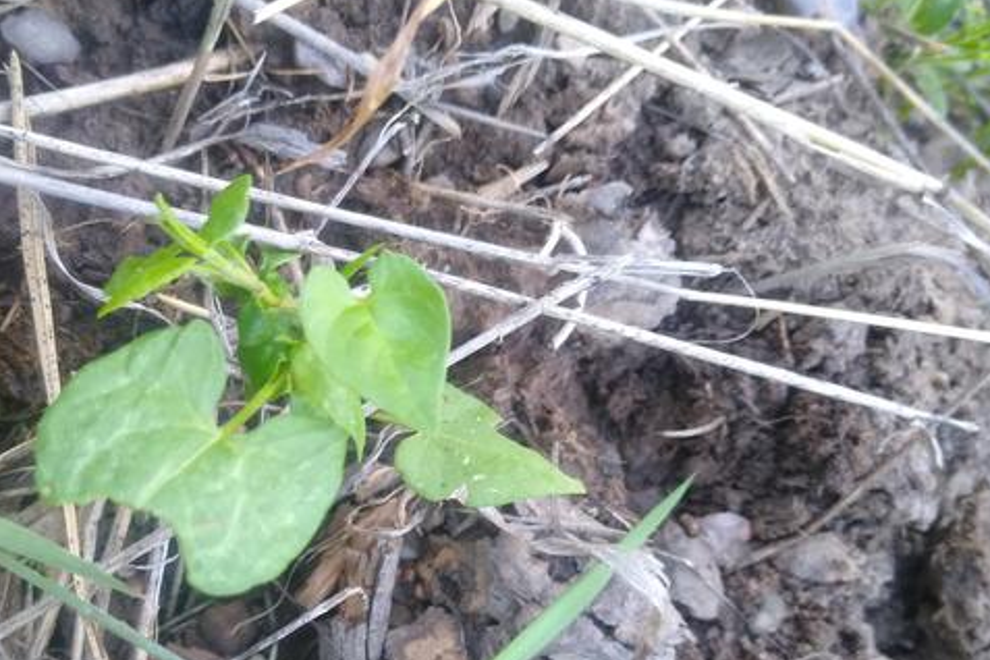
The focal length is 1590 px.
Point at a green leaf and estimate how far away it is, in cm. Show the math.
Position in the image: (191, 457)
Edge pixels: (65, 391), (318, 526)
Size in pixels = √((318 - 65)² + (526 - 391)²) = 287 px
Physical size ≈ 5.3 cm
Depth = focal length × physical size / size in pixels = 1590 × 5.3 / 287 = 29.4 cm
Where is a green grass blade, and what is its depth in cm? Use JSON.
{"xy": [536, 631], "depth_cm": 33.3}
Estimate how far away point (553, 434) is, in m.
0.38
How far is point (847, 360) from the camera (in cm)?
39.9
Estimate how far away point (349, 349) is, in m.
0.29
